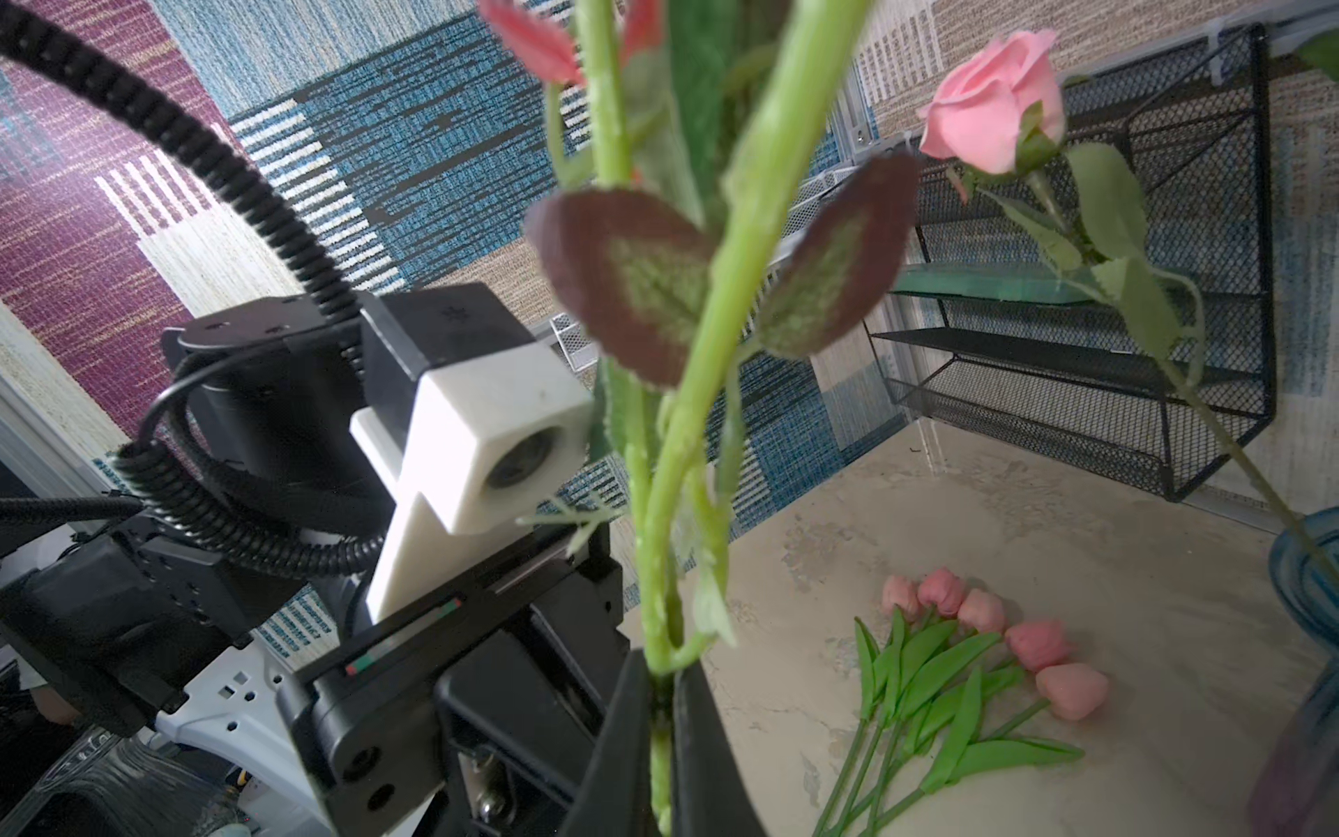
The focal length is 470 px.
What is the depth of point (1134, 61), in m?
0.363
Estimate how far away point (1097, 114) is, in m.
0.397
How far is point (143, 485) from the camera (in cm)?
12.7
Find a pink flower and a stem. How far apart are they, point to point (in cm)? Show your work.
Pink flower: at (1001, 82), depth ≈ 20.4 cm
Stem: at (1015, 722), depth ≈ 37.6 cm
Difference in the image plane ≈ 38.9 cm
Depth difference = 37.6 − 20.4 = 17.2 cm
Distance = √(difference in the image plane² + depth difference²) = √(38.9² + 17.2²) = 42.5 cm
